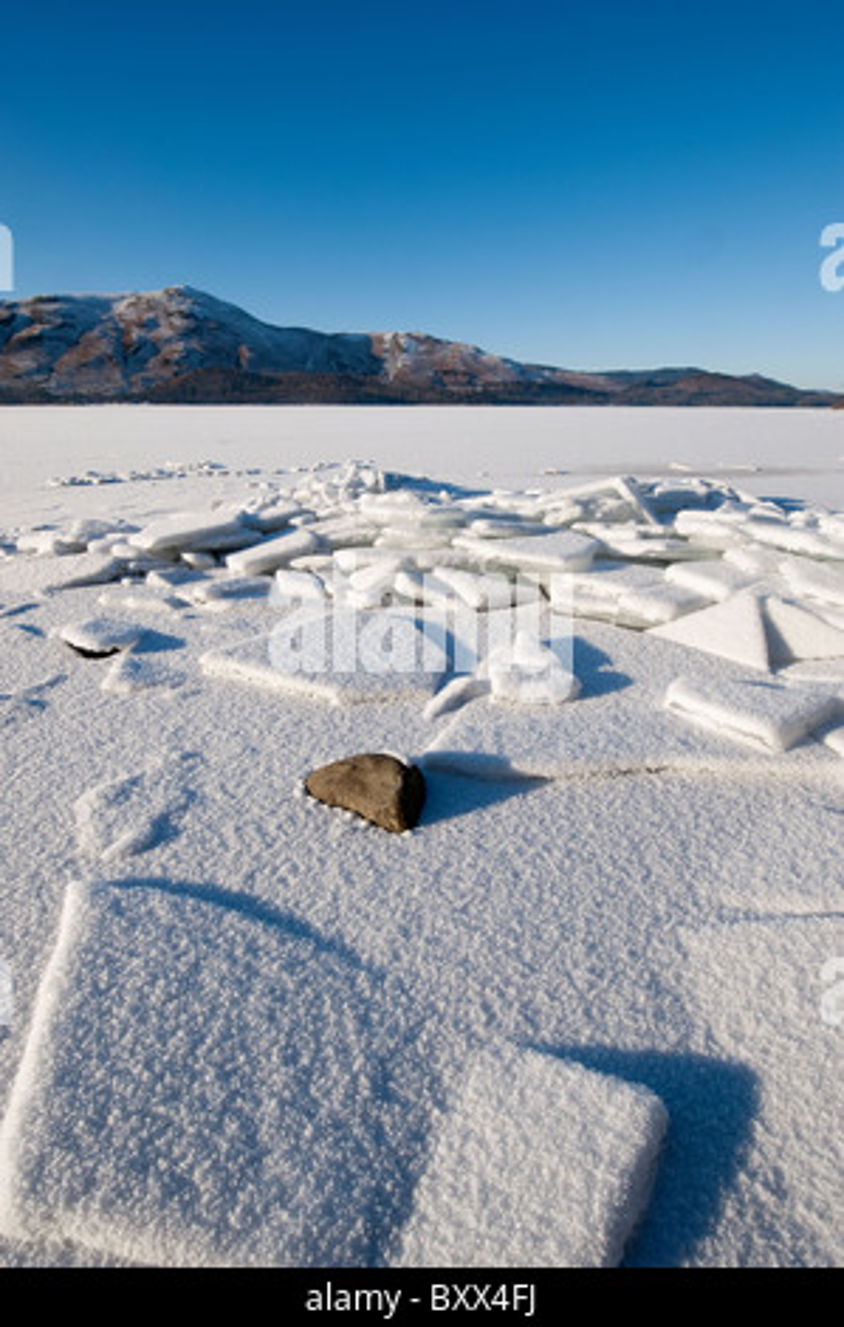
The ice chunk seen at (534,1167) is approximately 0.9 feet in width.
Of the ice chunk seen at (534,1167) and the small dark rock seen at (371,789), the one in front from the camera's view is the ice chunk.
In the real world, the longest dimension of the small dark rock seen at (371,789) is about 0.7 feet.
